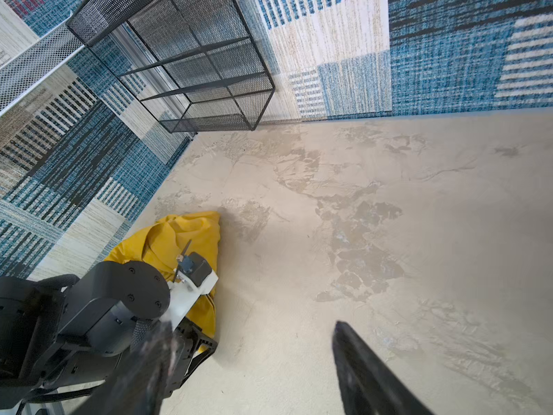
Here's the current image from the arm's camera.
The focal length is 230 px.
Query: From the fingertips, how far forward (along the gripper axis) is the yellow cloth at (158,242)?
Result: About 11.4in.
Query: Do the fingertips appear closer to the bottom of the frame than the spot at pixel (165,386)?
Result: No.
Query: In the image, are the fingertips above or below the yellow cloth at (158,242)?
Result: Below.
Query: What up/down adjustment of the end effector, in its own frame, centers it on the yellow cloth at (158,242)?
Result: 6.4in down.
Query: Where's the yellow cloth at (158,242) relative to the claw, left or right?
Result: Left.
